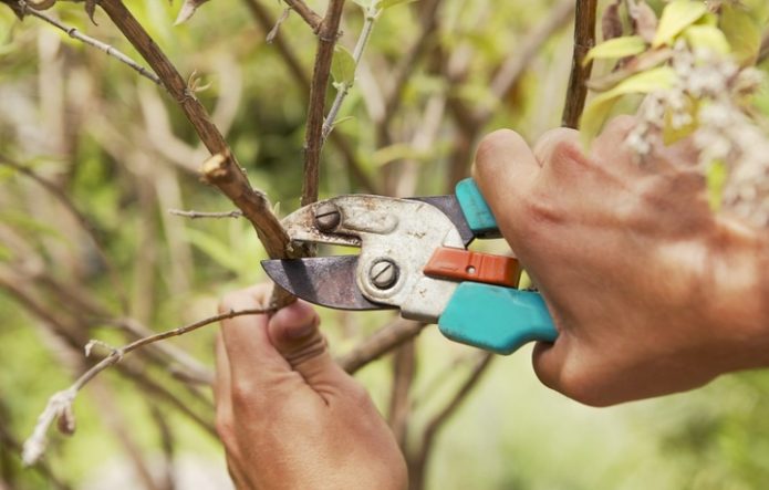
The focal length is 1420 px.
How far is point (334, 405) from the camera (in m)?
0.563
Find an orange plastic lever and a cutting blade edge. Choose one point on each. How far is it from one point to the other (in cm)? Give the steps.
Orange plastic lever: at (473, 267), depth ≈ 52.8 cm
Cutting blade edge: at (322, 281), depth ≈ 54.4 cm
Difference across the image ≈ 5.7 cm
Depth difference = 54.4 − 52.8 = 1.6 cm
Straight-line distance = √(difference across the image² + depth difference²) = √(5.7² + 1.6²) = 5.9 cm
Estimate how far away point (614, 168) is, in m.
0.464
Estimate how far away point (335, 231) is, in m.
0.540
